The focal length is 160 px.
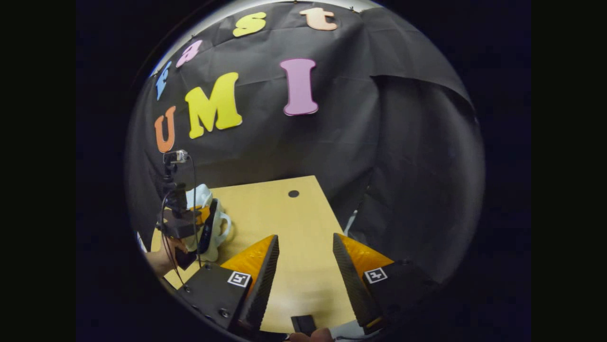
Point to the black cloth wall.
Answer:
(379, 166)

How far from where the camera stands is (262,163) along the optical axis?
807mm

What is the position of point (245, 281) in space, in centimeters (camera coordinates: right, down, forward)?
(-3.1, 6.1, 6.8)

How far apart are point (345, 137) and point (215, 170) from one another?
2.475 feet

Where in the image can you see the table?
(284,223)

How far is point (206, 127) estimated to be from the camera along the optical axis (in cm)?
64.6

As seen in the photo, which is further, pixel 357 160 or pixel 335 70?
pixel 357 160

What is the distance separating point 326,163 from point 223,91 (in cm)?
71.0

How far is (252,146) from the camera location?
0.745 meters

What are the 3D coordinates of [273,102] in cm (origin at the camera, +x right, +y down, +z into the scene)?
(-12.7, -44.0, 63.5)

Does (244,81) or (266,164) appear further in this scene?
(266,164)

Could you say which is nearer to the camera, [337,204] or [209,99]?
[209,99]

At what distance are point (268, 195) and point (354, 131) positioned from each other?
0.597 meters

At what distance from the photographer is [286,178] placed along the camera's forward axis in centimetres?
87.9

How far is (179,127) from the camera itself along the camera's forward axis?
58.8 centimetres

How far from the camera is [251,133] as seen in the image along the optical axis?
0.707m

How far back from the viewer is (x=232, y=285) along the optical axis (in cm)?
6.2

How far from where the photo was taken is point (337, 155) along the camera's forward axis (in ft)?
2.769

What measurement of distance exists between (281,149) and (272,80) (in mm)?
410
